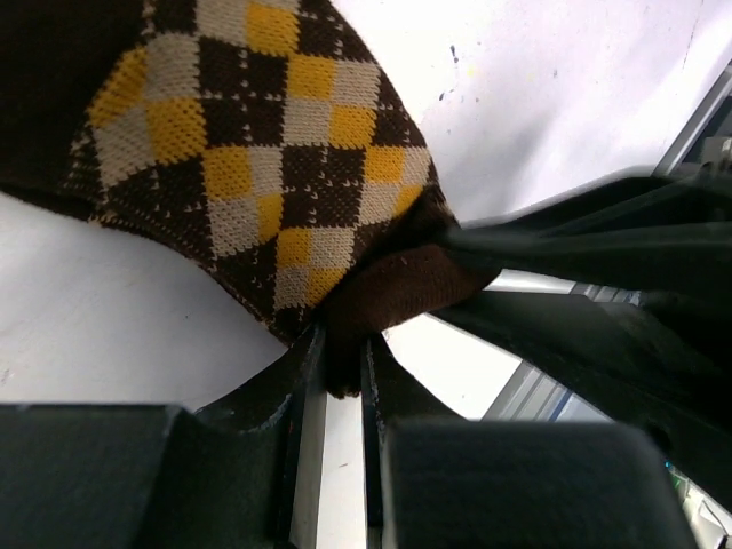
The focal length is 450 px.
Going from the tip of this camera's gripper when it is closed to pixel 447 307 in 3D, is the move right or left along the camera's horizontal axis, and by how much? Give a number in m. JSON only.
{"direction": "right", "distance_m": 0.034}

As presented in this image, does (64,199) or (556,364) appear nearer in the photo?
(64,199)

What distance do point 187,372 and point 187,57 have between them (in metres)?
0.083

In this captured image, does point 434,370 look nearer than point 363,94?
No

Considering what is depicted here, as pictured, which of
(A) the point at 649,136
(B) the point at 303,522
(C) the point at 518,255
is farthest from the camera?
(A) the point at 649,136

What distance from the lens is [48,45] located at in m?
0.081

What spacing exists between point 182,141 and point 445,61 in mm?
105

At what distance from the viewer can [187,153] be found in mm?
101

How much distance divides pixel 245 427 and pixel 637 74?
31.0 cm

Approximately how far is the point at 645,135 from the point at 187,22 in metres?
0.313

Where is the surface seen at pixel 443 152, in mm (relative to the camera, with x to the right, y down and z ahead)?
(31, -49, 174)

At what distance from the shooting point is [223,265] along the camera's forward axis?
0.116 m

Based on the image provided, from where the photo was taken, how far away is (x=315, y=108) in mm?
119

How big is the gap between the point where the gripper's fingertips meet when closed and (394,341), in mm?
43

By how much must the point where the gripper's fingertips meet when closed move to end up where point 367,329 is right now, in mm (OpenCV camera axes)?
(7, -2, -16)

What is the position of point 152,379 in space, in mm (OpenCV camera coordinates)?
(-58, 28, 123)

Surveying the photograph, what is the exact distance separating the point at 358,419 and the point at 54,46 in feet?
0.507

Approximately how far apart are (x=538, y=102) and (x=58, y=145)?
193mm

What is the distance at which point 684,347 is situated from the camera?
12.7 centimetres

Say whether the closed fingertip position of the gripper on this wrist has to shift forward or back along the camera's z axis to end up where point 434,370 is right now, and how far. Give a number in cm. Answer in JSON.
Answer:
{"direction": "forward", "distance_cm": 6.3}

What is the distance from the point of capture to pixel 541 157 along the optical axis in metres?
0.222

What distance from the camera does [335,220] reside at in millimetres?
131

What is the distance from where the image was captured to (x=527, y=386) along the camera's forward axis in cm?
28.4

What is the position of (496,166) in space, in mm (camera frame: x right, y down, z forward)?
(59, -50, 200)

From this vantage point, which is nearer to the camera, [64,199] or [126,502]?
[126,502]

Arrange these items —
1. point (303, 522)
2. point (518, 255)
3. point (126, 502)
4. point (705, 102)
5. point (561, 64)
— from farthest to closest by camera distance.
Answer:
point (705, 102)
point (561, 64)
point (518, 255)
point (303, 522)
point (126, 502)

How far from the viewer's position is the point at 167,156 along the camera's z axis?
0.324 feet
